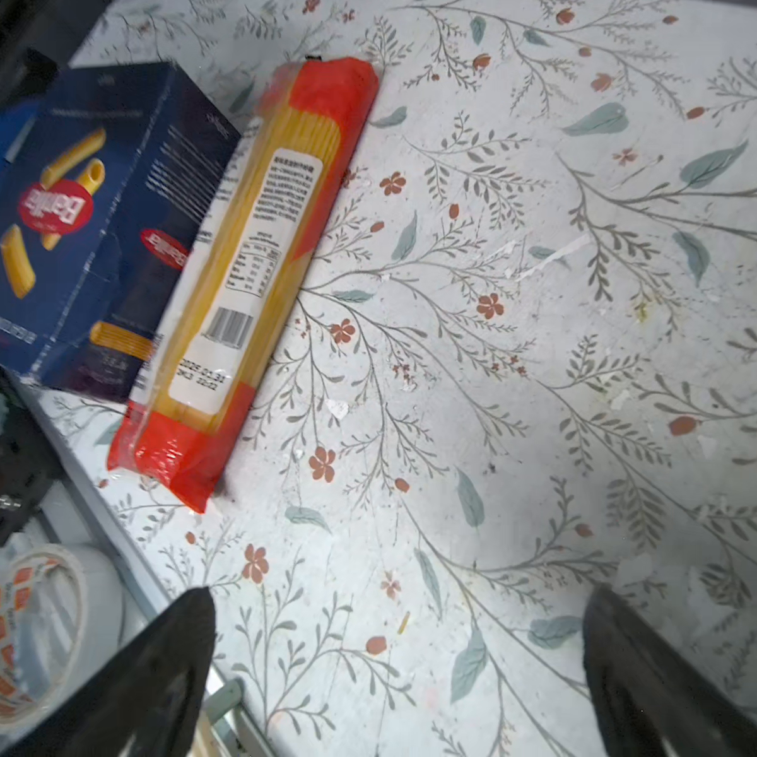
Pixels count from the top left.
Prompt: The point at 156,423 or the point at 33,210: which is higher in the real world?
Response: It's the point at 33,210.

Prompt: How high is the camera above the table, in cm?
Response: It's 21.4 cm up.

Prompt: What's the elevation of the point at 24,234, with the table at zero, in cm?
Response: It's 6.6 cm up.

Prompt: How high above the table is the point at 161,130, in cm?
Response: It's 6.9 cm up.

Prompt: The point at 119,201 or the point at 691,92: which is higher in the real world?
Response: It's the point at 119,201.

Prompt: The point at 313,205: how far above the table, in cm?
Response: It's 1.7 cm up.

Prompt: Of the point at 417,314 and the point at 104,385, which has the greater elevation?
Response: It's the point at 104,385.

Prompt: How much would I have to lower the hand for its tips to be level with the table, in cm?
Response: I'd estimate 11.5 cm.

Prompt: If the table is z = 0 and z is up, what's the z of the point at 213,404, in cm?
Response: It's 2.8 cm up.

